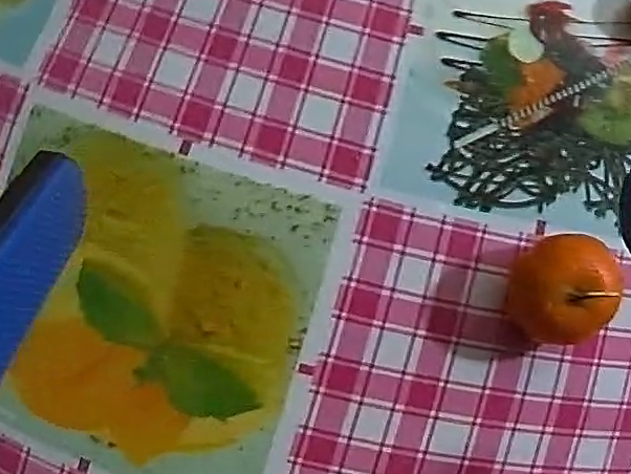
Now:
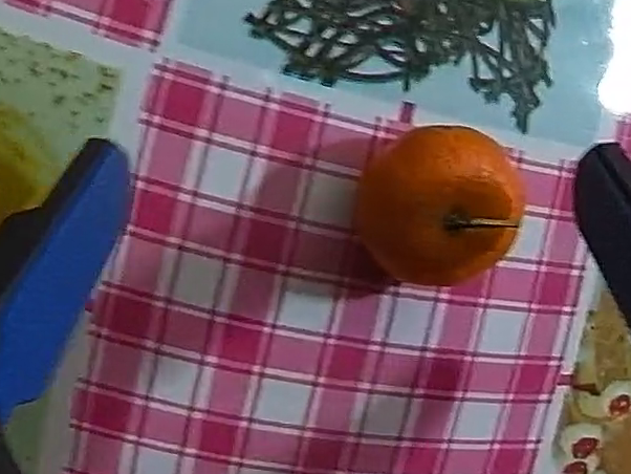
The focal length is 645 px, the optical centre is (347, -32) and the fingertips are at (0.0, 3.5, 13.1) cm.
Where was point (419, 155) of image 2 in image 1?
[548, 253]
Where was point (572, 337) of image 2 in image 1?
out of view
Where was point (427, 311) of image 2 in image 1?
[555, 369]
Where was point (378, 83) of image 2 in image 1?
[520, 208]
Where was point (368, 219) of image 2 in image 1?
[513, 300]
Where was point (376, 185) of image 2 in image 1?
[519, 275]
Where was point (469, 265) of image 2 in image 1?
[585, 332]
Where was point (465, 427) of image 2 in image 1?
[582, 458]
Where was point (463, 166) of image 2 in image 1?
[579, 258]
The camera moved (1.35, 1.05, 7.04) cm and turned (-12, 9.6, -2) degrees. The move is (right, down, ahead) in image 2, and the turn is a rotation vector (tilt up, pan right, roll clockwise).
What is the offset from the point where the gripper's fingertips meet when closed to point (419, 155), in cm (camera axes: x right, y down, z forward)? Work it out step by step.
In image 1: (548, 253)
Lens distortion: too large to triangulate
Estimated depth ≈ 13.2 cm
Right of the camera ≈ 1.5 cm
Down from the camera ≈ 4.0 cm
Offset = (right, down, depth) - fingertips = (1.5, 4.0, 13.2) - (0.0, 3.5, 13.1) = (1.5, 0.5, 0.1) cm
Would the fingertips close on that exact spot? yes
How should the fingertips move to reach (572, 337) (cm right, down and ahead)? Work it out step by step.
In image 1: out of view, so can't triangulate
Estimated depth ≈ 15.3 cm
Right of the camera ≈ 6.4 cm
Down from the camera ≈ 10.4 cm
Offset = (right, down, depth) - fingertips = (6.4, 10.4, 15.3) - (0.0, 3.5, 13.1) = (6.4, 6.9, 2.2) cm
Would the fingertips close on that exact spot? no
